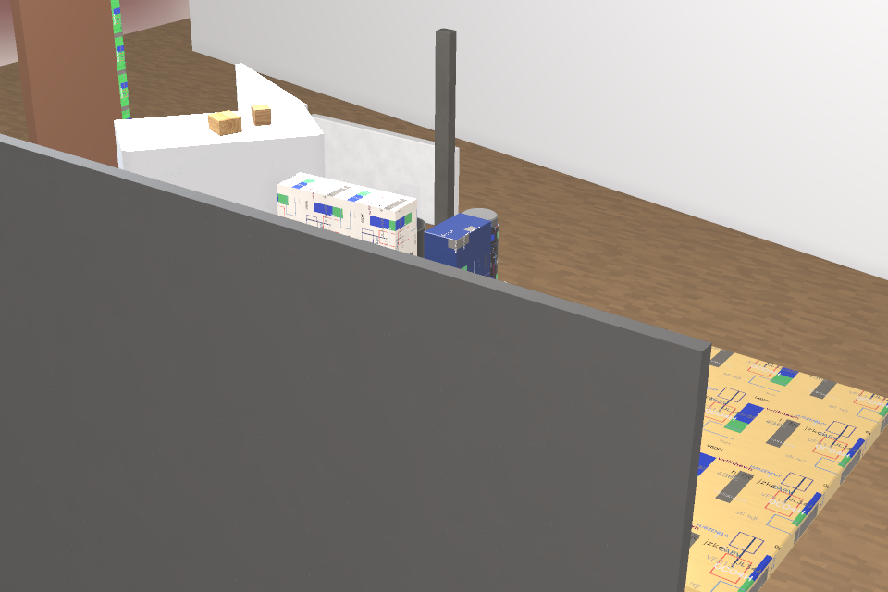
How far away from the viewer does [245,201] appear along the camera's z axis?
196.5cm

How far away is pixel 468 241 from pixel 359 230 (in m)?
0.252

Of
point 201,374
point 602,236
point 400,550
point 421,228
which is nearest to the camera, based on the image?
point 400,550

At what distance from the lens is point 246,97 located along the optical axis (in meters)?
2.300

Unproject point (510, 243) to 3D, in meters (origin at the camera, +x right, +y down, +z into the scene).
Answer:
(0.241, -0.191, 4.723)

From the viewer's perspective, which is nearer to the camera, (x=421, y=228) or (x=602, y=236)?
(x=421, y=228)

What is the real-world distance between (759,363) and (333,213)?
678mm

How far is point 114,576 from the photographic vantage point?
1.792 meters

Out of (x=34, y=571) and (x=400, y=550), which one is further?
(x=34, y=571)

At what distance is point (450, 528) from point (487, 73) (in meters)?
4.372

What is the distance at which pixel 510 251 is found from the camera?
4661 millimetres

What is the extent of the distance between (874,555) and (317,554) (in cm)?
194.5

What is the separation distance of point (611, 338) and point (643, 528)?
192 mm

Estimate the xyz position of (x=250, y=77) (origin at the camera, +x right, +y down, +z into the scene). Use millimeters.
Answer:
(-339, -382, 2263)

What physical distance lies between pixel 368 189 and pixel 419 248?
0.344 meters

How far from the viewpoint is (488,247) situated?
203.5 centimetres

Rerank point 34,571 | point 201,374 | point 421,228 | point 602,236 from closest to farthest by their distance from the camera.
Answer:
point 201,374
point 34,571
point 421,228
point 602,236

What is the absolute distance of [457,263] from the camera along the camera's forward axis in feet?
6.455

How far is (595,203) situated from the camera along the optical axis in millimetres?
5094

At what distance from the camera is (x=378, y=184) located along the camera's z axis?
496.1 centimetres

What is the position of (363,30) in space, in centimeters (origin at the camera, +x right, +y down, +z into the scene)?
(-37.9, -124.2, 606.9)

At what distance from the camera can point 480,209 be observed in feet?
6.945

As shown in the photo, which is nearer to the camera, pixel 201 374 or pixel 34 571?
pixel 201 374
